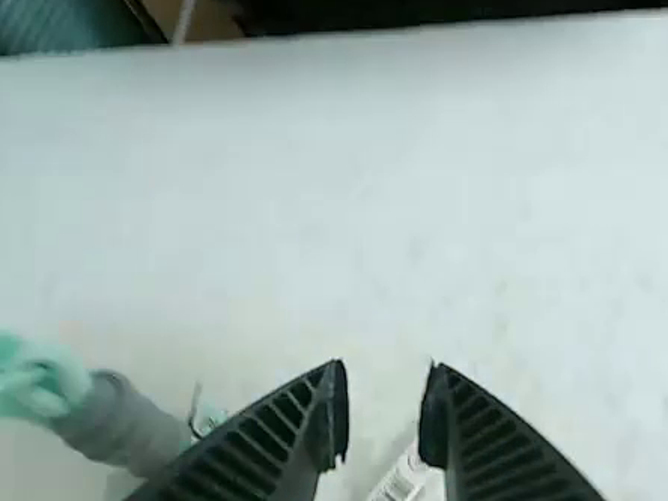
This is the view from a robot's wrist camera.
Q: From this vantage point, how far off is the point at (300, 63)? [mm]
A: ~489 millimeters
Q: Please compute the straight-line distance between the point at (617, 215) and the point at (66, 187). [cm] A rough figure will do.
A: ~35 centimeters
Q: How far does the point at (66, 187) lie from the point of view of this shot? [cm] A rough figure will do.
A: ~47 centimeters
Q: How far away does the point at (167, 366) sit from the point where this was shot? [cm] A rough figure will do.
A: ~38 centimeters
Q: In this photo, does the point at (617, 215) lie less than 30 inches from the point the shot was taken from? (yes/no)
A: yes
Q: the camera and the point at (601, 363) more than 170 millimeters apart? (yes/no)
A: yes
